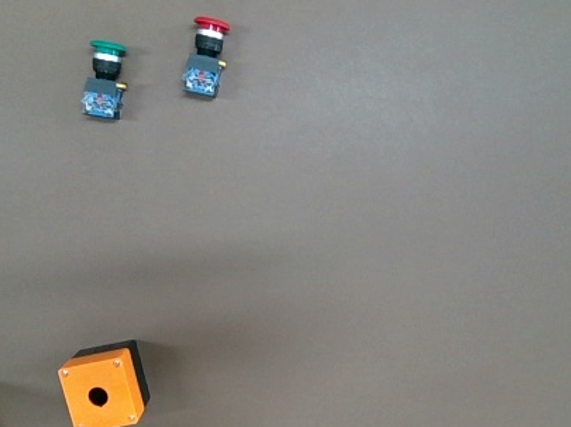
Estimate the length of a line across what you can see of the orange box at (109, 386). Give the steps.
True span ~ 8.6 cm
Opposite edges: (66, 398), (143, 378)
Span in the image = sqrt((143 - 66)**2 + (398 - 378)**2) = 80 px
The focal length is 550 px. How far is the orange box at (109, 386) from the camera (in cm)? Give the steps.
Distance from the camera = focal length * true span / span in the image = 550 * 8.6 / 80 = 59.1 cm
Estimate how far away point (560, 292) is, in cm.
63.3
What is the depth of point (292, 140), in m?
0.610
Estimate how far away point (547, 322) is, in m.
0.639
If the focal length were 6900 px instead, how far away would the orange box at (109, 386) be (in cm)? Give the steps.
Distance from the camera = focal length * true span / span in the image = 6900 * 8.6 / 80 = 741.8 cm
